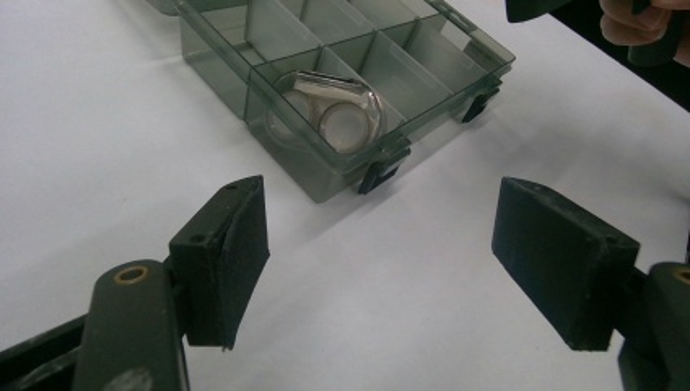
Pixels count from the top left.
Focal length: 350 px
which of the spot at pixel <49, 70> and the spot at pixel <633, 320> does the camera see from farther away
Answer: My answer is the spot at pixel <49, 70>.
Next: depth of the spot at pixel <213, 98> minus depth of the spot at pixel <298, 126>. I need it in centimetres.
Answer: Around 4.4 centimeters, I think.
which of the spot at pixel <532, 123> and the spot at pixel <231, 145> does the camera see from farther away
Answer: The spot at pixel <532, 123> lies farther out.
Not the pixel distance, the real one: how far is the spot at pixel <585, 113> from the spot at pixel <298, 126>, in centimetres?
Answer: I'd say 32.0 centimeters.
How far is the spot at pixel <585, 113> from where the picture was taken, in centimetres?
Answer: Approximately 34.3 centimeters.
